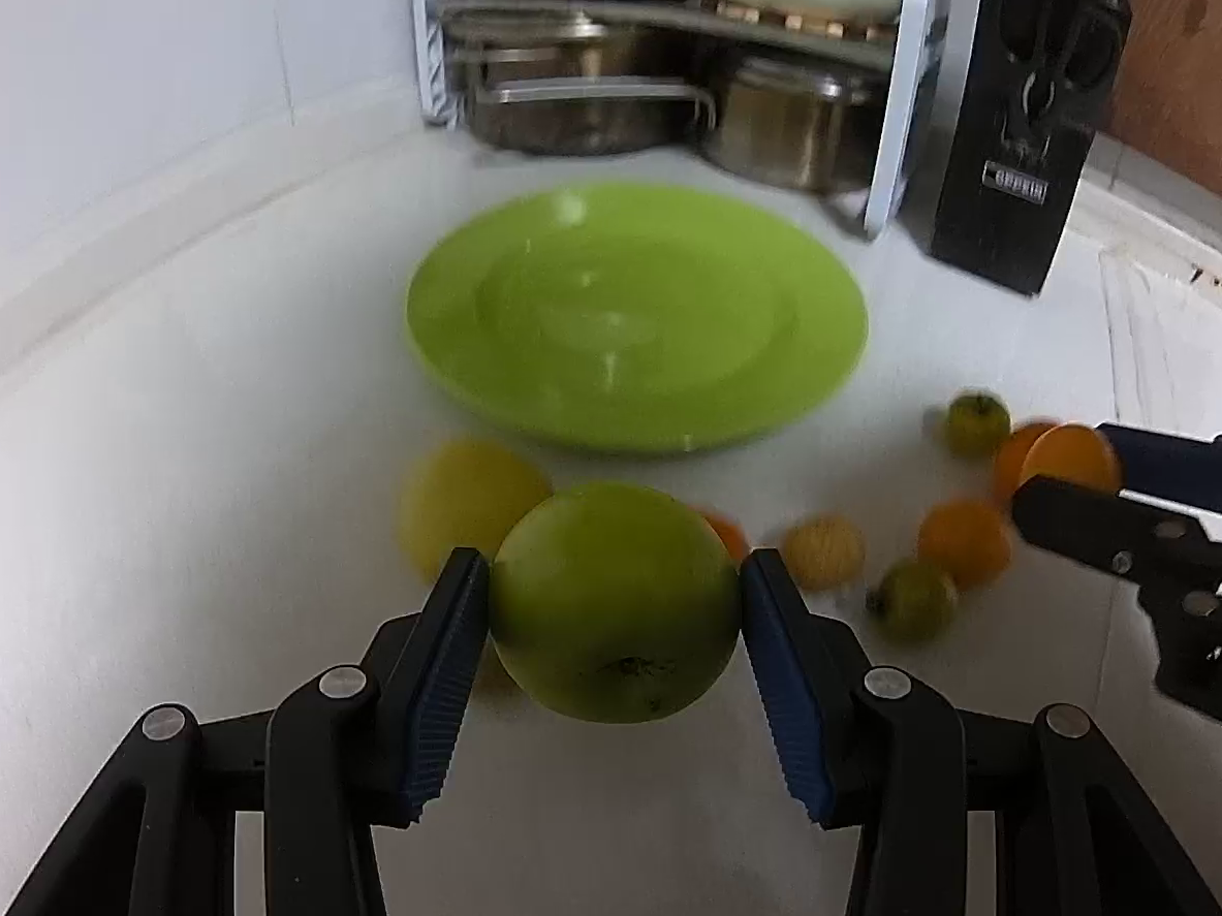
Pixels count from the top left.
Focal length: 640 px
The estimated width of the green apple at x=612, y=587 is 0.045 m.
Measured point to point, the green plate at x=600, y=317 and the green apple at x=612, y=587 are 0.212 m apart.
Of the rack at x=910, y=56 and the green apple at x=612, y=587, the shallower in depth is the green apple.
In this image, the depth of the green plate at x=600, y=317 is roughly 0.302 m.
